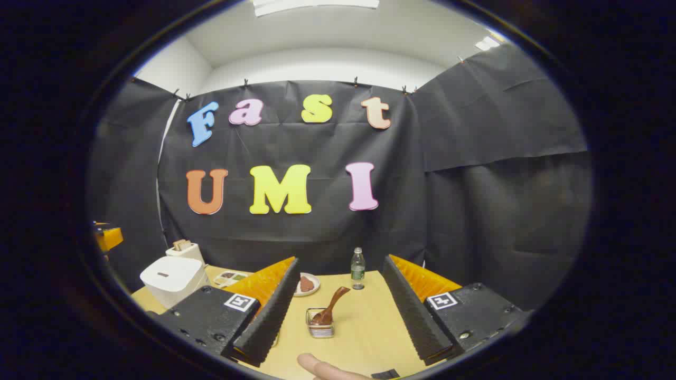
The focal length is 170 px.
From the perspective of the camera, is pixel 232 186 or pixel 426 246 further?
pixel 426 246

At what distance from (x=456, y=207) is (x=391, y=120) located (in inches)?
30.38

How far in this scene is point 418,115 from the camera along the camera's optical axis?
3.453 ft

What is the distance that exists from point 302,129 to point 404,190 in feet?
2.506

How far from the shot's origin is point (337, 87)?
39.55 inches

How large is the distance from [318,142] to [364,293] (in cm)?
93.9

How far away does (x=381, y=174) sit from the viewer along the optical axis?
3.271 ft

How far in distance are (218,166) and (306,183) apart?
0.570 meters

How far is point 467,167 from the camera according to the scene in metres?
0.698

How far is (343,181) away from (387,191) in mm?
286

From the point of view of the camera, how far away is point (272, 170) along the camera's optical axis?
3.007ft

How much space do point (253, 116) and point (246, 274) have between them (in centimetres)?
106.0

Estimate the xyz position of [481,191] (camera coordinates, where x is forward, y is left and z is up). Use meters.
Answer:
(0.607, -0.696, 0.009)

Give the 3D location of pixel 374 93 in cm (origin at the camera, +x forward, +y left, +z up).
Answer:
(104.3, -26.4, 84.4)

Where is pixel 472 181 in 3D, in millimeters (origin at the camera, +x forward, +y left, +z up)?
(664, -682, 64)

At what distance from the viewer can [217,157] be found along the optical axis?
829 mm

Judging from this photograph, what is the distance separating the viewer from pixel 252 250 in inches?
33.20

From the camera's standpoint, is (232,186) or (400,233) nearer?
(232,186)

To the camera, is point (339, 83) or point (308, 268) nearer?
point (308, 268)

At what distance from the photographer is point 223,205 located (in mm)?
826

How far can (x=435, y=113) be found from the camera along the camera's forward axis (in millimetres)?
877
